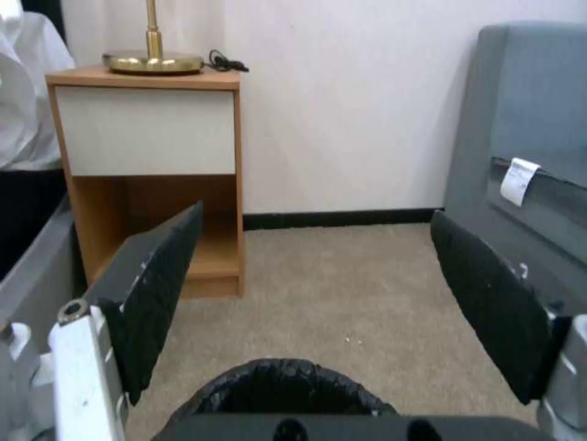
Please report the distance between the lens and the surface at (107, 222). I need it in cm. I'd estimate 81.4 cm.
Estimate depth: the surface at (394, 373). I need it in cm. Close to 66.2 cm.
What's the camera's distance to the surface at (440, 100) (cm)? About 108.5 cm.
